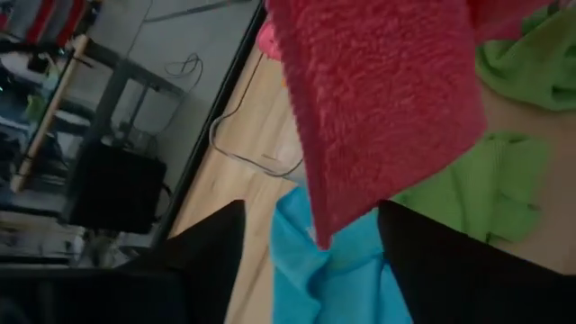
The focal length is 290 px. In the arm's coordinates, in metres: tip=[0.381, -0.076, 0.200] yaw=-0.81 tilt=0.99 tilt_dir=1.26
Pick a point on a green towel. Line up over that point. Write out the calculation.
Green towel: pixel (526, 66)
Spot straight below the gripper: (438, 271)
Gap right in the image ≈ 0.110 m
Gap up in the image ≈ 0.146 m
Image right, in the arm's axes = (cos(yaw), sin(yaw)) = (cos(-0.81), sin(-0.81)) = (0.689, -0.724)
Image up, in the arm's axes = (-sin(yaw), cos(yaw)) = (0.724, 0.689)
Move = gap right * image right + gap up * image up = 0.110 * (0.689, -0.724) + 0.146 * (0.724, 0.689) = (0.181, 0.021) m
New position = tip + move = (0.381, -0.076) + (0.181, 0.021) = (0.562, -0.055) m
Length of the move = sqrt(0.181^2 + 0.021^2) = 0.182 m
Lined up already (within 0.02 m)? 0.182 >= 0.02, so no
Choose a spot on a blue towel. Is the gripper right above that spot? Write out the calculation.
Blue towel: pixel (337, 288)
Spot straight below the gripper: (438, 271)
Gap right in the image ≈ -0.101 m
Gap up in the image ≈ -0.009 m
Image right, in the arm's axes = (cos(yaw), sin(yaw)) = (cos(-0.81), sin(-0.81)) = (0.689, -0.724)
Image up, in the arm's axes = (-sin(yaw), cos(yaw)) = (0.724, 0.689)
Move = gap right * image right + gap up * image up = -0.101 * (0.689, -0.724) + (-0.009) * (0.724, 0.689) = (-0.076, 0.067) m
New position = tip + move = (0.381, -0.076) + (-0.076, 0.067) = (0.305, -0.009) m
Length of the move = sqrt((-0.076)^2 + 0.067^2) = 0.101 m
Lined up (within 0.02 m)? 0.101 >= 0.02, so no
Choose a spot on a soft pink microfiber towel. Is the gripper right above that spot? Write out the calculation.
Soft pink microfiber towel: pixel (379, 53)
Spot straight below the gripper: (438, 271)
Gap right in the image ≈ 0.039 m, after correcting for the viewing angle (in raw pixels, the point is left of the landing spot)
Gap up in the image ≈ 0.043 m
Image right, in the arm's axes = (cos(yaw), sin(yaw)) = (cos(-0.81), sin(-0.81)) = (0.689, -0.724)
Image up, in the arm's axes = (-sin(yaw), cos(yaw)) = (0.724, 0.689)
Move = gap right * image right + gap up * image up = 0.039 * (0.689, -0.724) + 0.043 * (0.724, 0.689) = (0.058, 0.001) m
New position = tip + move = (0.381, -0.076) + (0.058, 0.001) = (0.439, -0.075) m
Length of the move = sqrt(0.058^2 + 0.001^2) = 0.058 m
Lined up (within 0.02 m)? 0.058 >= 0.02, so no
